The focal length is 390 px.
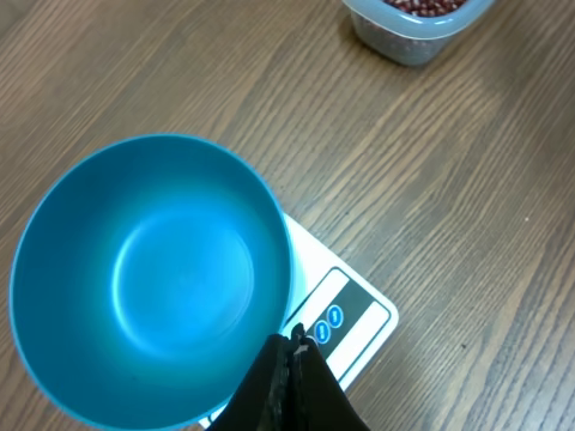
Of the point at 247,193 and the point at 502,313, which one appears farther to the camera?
the point at 502,313

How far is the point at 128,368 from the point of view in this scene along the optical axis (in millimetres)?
256

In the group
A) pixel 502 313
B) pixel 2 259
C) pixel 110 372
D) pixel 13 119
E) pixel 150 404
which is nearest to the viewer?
pixel 150 404

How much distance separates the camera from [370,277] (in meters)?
0.302

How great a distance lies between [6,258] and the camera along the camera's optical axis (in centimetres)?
34.8

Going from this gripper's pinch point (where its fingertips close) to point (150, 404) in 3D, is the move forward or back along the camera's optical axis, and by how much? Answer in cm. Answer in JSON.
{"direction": "forward", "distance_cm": 13.2}

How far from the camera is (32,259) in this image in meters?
0.240

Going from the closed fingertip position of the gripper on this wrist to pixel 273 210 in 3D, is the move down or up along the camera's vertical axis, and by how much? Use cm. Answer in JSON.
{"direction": "up", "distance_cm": 3.7}

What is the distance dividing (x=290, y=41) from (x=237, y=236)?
197 mm

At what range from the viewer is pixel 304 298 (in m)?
0.284

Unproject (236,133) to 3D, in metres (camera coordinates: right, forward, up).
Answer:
(-0.045, 0.347, 0.073)

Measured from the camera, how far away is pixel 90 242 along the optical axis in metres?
0.276

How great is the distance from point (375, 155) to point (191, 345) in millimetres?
207

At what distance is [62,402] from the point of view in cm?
20.8

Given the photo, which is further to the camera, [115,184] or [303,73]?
[303,73]

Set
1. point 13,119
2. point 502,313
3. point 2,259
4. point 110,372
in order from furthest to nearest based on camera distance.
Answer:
point 13,119, point 2,259, point 502,313, point 110,372

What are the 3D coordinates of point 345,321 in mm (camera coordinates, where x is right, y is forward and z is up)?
(42, 279, -76)

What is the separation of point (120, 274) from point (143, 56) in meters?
0.220

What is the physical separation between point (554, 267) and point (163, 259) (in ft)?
0.960

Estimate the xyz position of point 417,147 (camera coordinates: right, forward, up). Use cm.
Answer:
(10.8, 32.2, 5.6)

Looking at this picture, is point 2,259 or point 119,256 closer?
point 119,256

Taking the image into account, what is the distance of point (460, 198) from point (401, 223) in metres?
0.051

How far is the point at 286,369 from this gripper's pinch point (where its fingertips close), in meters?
0.015

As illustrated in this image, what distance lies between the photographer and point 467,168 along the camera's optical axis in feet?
1.026

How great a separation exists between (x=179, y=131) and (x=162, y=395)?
0.731ft

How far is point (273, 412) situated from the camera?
65mm

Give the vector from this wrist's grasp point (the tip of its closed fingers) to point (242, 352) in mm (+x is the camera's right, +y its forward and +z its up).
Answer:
(-30, 157, -55)
